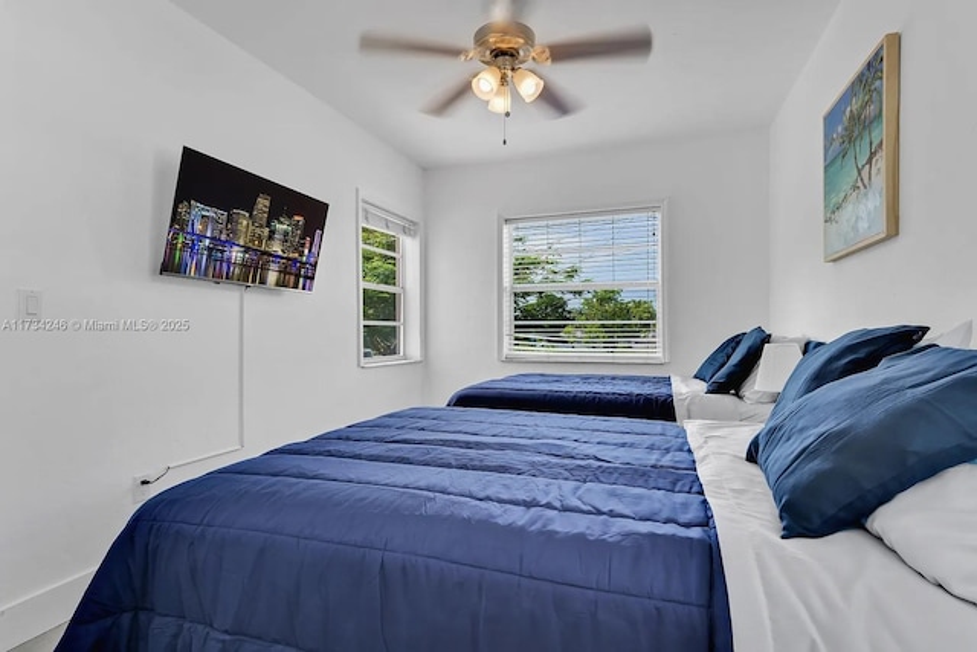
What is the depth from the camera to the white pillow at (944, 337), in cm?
138.8
